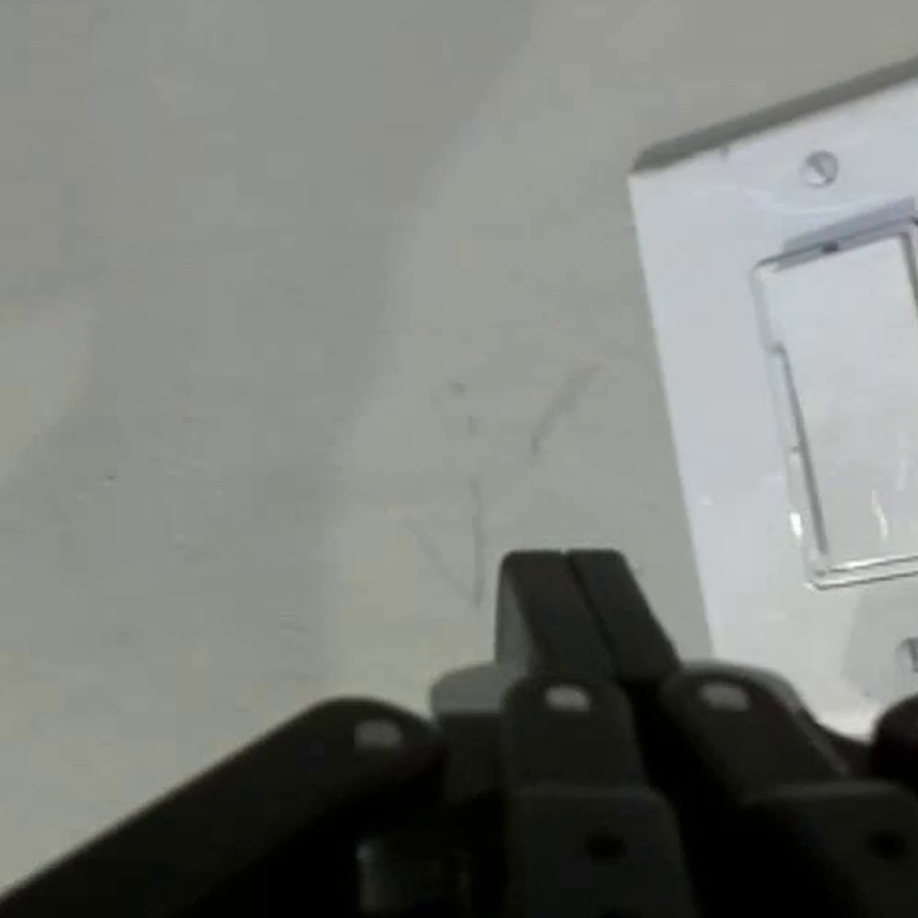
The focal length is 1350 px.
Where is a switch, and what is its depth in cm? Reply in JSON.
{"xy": [869, 415], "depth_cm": 26.1}
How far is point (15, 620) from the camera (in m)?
0.392
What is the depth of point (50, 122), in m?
0.381
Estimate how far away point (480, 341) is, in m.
0.314
